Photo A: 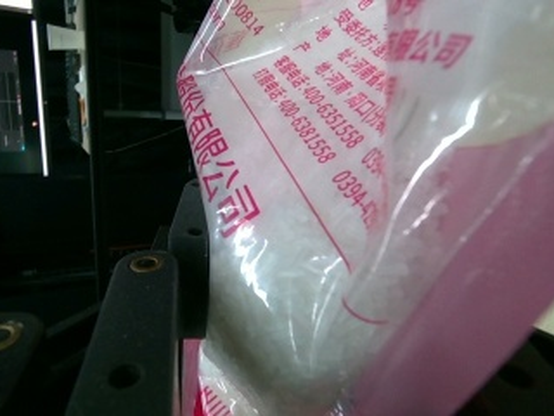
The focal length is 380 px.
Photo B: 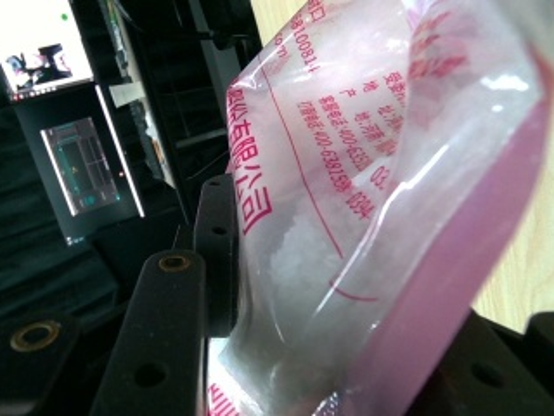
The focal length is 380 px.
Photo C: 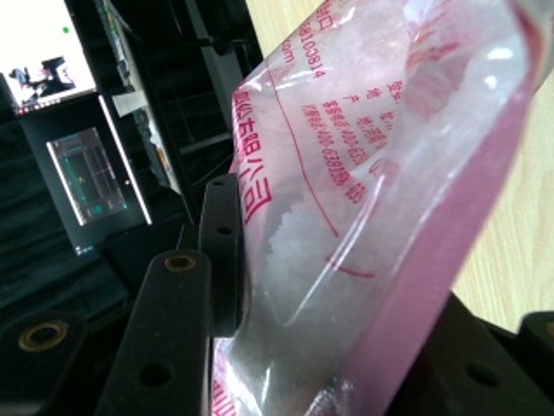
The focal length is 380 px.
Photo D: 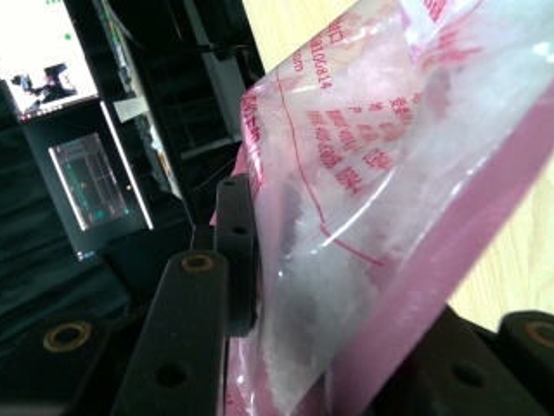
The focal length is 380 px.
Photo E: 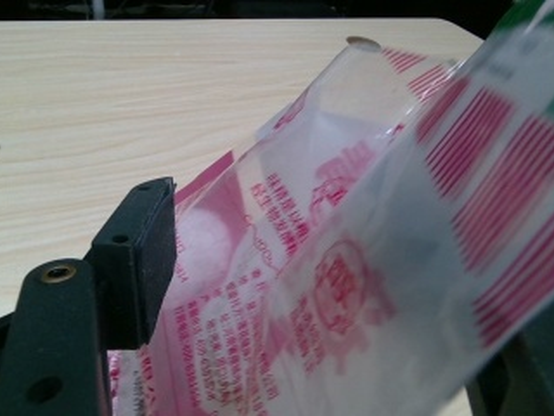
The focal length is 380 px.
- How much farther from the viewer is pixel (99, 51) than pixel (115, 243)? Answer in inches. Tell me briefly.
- 11.3 inches, approximately.
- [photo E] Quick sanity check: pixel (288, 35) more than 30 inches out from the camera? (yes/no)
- no
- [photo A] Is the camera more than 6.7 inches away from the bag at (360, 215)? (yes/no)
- no
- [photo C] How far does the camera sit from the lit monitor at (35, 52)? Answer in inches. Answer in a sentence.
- That's 61.2 inches.
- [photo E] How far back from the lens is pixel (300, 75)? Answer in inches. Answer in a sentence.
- It's 16.4 inches away.
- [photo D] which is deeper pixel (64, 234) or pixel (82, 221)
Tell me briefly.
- Pixel (64, 234), I'd say.
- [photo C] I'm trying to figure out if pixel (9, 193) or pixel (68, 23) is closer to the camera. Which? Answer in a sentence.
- Pixel (68, 23) sits closer.
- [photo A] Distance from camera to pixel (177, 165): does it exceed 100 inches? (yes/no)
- no
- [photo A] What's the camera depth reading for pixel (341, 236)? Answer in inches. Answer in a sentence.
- Its depth is about 3.0 inches.
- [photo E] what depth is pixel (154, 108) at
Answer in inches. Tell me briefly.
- Depth: 12.5 inches.
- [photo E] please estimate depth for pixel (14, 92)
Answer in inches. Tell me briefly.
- 11.4 inches.
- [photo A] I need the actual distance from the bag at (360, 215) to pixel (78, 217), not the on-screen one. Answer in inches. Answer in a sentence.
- It comes to 84.1 inches.
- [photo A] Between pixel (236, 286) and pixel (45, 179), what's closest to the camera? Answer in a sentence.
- It looks like pixel (236, 286) is nearer.
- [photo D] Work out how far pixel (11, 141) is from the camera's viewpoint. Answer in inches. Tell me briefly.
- Roughly 77.2 inches.
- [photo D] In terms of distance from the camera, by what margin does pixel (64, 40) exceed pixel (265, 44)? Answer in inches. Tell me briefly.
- 42.6 inches.
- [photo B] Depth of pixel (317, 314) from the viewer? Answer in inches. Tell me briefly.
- Maybe 2.8 inches.
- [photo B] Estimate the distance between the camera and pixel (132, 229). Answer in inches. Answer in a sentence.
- The camera is 79.9 inches from pixel (132, 229).
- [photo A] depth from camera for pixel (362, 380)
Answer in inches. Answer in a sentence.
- I'd estimate 2.5 inches.
